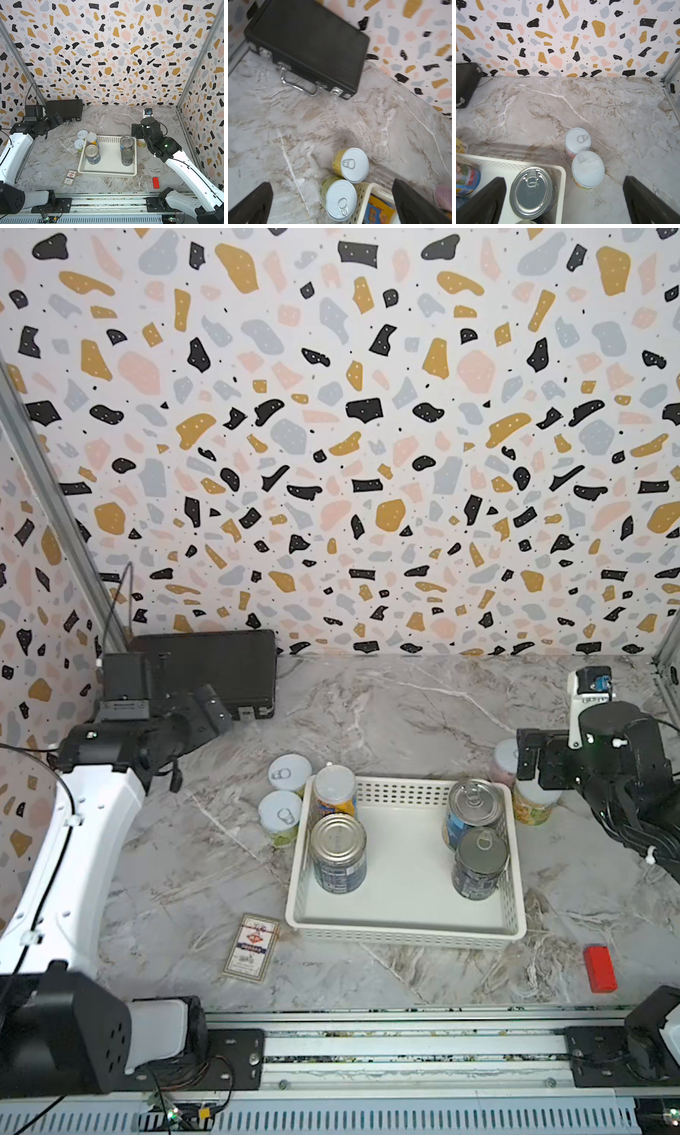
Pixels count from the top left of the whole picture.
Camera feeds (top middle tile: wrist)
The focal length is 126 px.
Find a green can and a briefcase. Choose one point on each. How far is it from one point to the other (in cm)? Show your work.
Green can: at (340, 197), depth ≈ 27.0 cm
Briefcase: at (310, 44), depth ≈ 32.4 cm
Offset in the image plane ≈ 34.4 cm
Depth offset = 32.4 - 27.0 = 5.4 cm
Straight-line distance = √(offset in the image plane² + depth offset²) = √(34.4² + 5.4²) = 34.8 cm
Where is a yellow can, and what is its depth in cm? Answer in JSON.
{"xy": [351, 164], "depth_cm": 29.5}
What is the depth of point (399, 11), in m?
0.33
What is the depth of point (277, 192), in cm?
28.4
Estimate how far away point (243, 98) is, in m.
0.30
